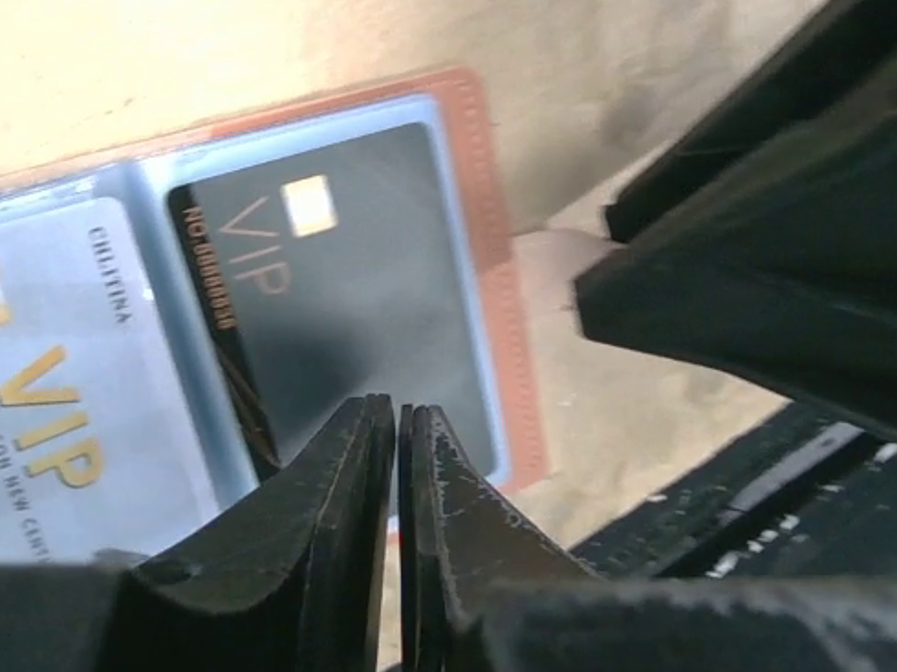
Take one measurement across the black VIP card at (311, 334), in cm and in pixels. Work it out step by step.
Physical size ≈ 5.5 cm
Opposite edges: (220, 359), (464, 294)
Size in pixels = √((464 - 220)² + (359 - 294)²) = 253 px
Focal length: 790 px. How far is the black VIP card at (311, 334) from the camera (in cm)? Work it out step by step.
Depth = focal length · physical size / size in pixels = 790 · 5.5 / 253 = 17.2 cm
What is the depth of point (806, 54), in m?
0.132
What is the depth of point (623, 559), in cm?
23.0
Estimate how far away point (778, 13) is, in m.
0.200
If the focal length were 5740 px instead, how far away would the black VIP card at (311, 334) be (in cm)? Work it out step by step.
Depth = focal length · physical size / size in pixels = 5740 · 5.5 / 253 = 124.8 cm
